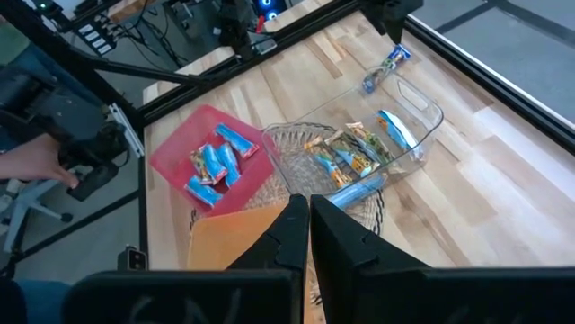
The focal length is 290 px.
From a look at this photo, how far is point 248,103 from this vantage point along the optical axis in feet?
2.40

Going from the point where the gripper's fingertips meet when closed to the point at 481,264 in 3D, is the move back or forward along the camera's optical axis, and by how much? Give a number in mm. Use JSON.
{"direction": "forward", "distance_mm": 282}

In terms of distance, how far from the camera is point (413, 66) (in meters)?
0.62

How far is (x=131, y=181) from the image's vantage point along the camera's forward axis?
2014mm

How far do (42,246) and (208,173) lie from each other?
2.10 meters

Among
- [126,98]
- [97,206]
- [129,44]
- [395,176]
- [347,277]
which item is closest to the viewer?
[347,277]

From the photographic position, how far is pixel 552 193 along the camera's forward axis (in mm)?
406

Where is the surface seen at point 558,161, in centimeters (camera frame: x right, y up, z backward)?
(40.0, -0.2, -42.5)

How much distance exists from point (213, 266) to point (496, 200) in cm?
46.7

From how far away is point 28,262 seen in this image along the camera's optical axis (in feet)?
6.32

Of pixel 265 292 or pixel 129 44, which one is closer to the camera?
pixel 265 292

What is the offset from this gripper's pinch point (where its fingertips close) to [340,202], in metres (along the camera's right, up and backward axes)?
(0.078, -0.050, -0.361)

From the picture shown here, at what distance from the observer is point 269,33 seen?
818 mm

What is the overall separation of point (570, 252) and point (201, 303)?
0.50 metres

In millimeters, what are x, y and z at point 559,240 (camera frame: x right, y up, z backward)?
(354, -104, -375)

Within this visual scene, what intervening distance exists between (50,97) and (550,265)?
2.154ft

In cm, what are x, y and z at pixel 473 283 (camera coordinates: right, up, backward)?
(2.3, -1.5, -3.5)

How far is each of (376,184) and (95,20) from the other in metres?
1.79

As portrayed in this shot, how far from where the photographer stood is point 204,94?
82.0 cm

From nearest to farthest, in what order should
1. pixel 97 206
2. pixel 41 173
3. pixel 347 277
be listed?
pixel 347 277 → pixel 41 173 → pixel 97 206

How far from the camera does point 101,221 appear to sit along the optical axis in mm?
1898

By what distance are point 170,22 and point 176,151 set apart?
7.161 ft

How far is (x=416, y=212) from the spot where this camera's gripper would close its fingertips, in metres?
0.40

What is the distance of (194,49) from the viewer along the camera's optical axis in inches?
96.68

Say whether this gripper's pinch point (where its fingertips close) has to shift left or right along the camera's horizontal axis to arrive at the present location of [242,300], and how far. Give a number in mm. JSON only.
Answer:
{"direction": "left", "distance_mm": 16}

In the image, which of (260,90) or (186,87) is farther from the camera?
(186,87)

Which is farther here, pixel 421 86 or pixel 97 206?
pixel 97 206
